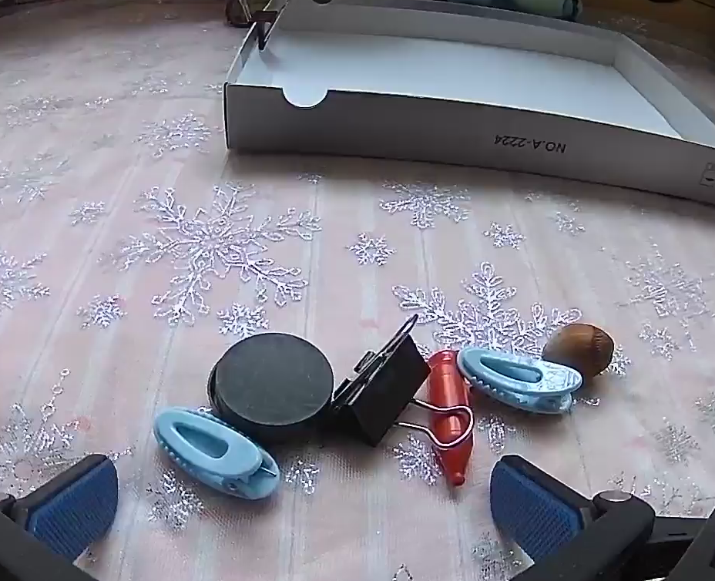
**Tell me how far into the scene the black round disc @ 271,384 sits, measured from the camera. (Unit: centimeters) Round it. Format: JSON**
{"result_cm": 16}

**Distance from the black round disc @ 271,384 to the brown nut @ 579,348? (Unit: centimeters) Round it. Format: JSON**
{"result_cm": 10}

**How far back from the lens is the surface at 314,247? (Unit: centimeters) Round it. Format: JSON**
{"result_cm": 23}

